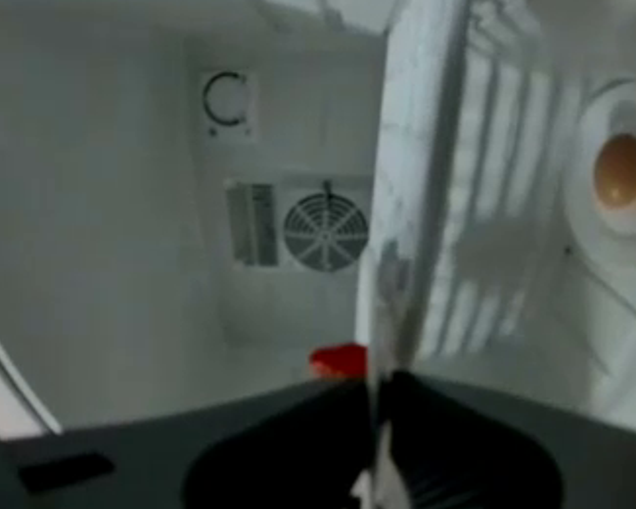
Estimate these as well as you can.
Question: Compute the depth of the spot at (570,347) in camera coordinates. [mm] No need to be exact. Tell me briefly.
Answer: Approximately 225 mm.

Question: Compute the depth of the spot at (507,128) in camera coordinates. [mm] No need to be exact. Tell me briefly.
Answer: Approximately 220 mm.

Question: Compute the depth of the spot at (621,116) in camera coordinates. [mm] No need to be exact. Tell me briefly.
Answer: Approximately 136 mm.

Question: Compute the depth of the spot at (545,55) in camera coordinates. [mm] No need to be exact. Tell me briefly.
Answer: Approximately 156 mm.

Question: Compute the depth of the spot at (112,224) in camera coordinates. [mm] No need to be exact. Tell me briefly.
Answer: Approximately 185 mm.

